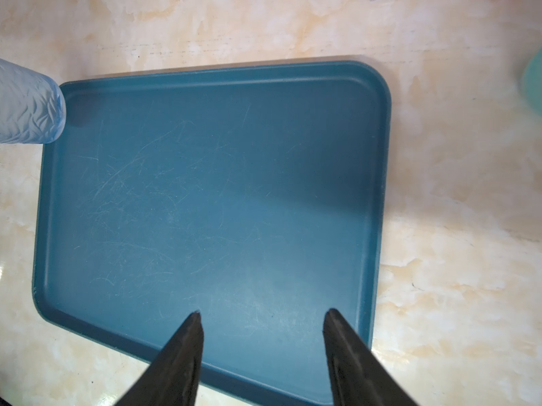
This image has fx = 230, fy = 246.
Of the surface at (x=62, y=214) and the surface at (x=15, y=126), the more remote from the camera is the surface at (x=62, y=214).
